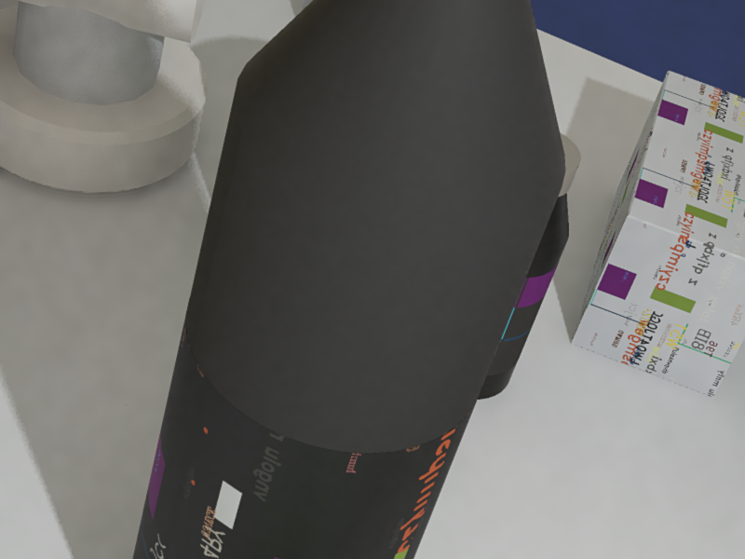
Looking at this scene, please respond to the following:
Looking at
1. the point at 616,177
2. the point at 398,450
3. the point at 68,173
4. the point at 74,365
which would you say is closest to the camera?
the point at 398,450

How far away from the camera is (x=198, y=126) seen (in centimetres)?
75.0

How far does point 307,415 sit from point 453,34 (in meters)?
0.11

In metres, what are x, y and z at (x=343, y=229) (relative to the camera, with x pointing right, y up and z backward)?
(-0.007, 0.012, -0.379)

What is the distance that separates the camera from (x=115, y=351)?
65.3cm

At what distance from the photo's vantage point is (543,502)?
64.7 cm

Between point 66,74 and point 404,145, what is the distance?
367 millimetres

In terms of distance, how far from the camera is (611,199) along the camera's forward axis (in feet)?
2.68

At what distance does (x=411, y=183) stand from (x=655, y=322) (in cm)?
35.2

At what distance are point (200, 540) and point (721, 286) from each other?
305 millimetres

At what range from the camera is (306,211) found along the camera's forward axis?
381mm

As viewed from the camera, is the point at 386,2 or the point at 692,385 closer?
the point at 386,2

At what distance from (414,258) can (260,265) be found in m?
0.04

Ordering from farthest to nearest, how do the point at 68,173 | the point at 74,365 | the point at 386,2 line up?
1. the point at 68,173
2. the point at 74,365
3. the point at 386,2

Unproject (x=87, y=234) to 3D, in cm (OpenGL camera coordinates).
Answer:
(-12.6, 2.0, -70.3)

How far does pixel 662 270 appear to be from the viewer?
0.69 metres

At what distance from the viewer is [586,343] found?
2.368 ft

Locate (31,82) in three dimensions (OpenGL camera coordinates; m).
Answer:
(-0.154, 0.089, -0.717)

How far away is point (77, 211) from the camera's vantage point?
0.71 metres

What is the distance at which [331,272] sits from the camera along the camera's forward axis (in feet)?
1.27

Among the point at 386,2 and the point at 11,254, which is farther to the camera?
the point at 11,254

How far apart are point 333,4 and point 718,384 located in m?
0.39
